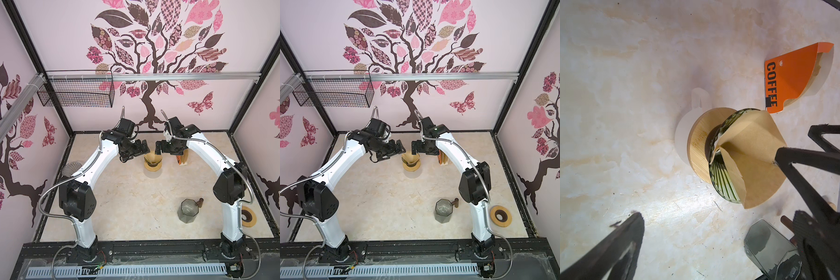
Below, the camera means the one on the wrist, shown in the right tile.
The fingertips will meet the orange COFFEE filter box at (794,77) after a gripper-frame move of 14.9 cm right, 4.2 cm up and 24.7 cm forward.
The separation between the fingertips and the brown paper coffee filter at (753,150) measures 12.2 cm.
